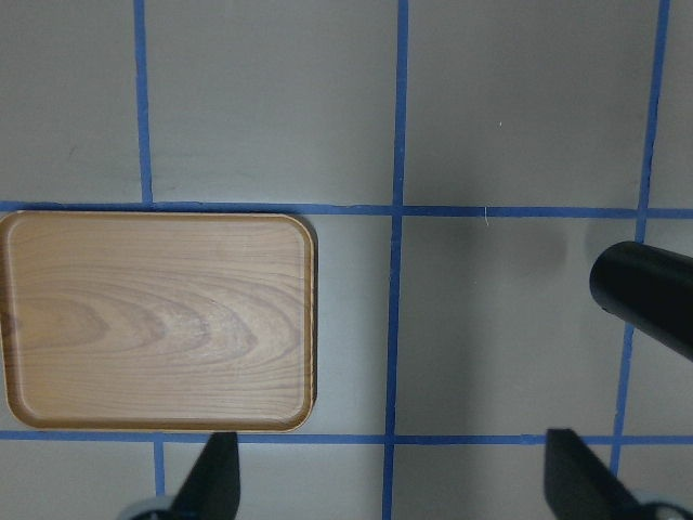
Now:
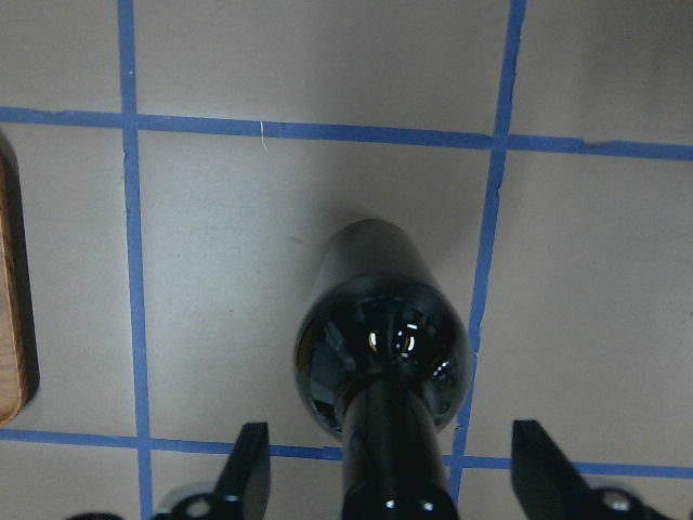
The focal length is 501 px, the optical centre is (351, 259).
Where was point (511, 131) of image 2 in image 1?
[649, 206]
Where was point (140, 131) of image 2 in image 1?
[404, 216]
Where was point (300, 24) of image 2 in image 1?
[512, 145]
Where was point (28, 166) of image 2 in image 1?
[326, 243]
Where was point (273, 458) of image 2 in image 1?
[484, 445]
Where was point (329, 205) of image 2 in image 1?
[529, 259]
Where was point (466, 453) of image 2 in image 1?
[623, 433]
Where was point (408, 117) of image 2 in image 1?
[582, 200]
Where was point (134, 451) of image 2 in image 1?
[382, 445]
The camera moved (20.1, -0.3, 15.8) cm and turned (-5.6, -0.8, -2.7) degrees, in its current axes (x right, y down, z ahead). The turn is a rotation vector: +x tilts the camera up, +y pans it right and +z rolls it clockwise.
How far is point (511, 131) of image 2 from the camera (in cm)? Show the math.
Same point in image 1: (649, 206)
Lens distortion: small
Corrected for the turn = (649, 206) rotated by (5.6, 0.8, 2.7) degrees = (666, 170)
Shift in x = 666 - 511 = 155 px
Pixels from centre = 666 - 351 = 315 px
Depth = (focal length * move right - pixels from centre * move ahead) / shift = (501 * 20.1 - 315 * 15.8) / 155 = (10070.1 - 4977) / 155 = 5093.1 / 155 = 32.9 cm
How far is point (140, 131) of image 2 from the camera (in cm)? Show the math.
Same point in image 1: (404, 216)
Lens distortion: small
Corrected for the turn = (404, 216) rotated by (5.6, 0.8, 2.7) degrees = (415, 169)
Shift in x = 415 - 140 = 275 px
Pixels from centre = 415 - 351 = 64 px
Depth = (focal length * move right - pixels from centre * move ahead) / shift = (501 * 20.1 - 64 * 15.8) / 275 = (10070.1 - 1011.2) / 275 = 9058.9 / 275 = 32.9 cm
